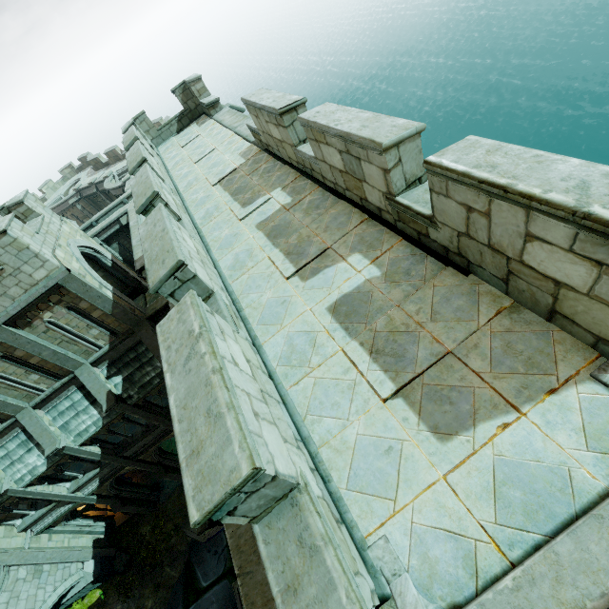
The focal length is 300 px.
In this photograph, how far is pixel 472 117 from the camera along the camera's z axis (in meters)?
48.0

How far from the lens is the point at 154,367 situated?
14.4 metres

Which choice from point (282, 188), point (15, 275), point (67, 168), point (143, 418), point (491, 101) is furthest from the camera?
point (491, 101)

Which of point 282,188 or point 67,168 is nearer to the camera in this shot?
point 282,188

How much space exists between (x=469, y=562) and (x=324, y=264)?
3.84 metres

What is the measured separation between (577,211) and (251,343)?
3791 mm

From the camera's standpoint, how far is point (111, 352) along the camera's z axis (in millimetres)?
14047

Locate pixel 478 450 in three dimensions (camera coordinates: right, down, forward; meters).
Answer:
(1.56, 1.31, 2.73)

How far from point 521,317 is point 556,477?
4.92ft

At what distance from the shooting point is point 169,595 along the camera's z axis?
17.4 m

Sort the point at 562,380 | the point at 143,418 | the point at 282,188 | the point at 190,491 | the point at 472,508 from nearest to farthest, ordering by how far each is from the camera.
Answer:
the point at 190,491 < the point at 472,508 < the point at 562,380 < the point at 282,188 < the point at 143,418

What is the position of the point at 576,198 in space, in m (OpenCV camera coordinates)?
(1.95, -0.76, 2.18)

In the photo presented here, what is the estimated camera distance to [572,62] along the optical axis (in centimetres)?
5184

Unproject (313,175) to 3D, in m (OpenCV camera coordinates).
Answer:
(0.19, -2.76, 6.52)

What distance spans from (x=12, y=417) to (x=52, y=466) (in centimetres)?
323

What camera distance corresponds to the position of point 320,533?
2.36 meters

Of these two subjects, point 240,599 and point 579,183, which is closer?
point 579,183

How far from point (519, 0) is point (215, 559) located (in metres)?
112

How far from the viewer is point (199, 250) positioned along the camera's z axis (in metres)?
5.76

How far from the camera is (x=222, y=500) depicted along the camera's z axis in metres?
2.08

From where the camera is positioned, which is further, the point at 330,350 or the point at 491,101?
the point at 491,101

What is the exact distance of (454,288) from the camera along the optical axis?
3709mm

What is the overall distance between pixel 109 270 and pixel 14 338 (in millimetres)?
4698
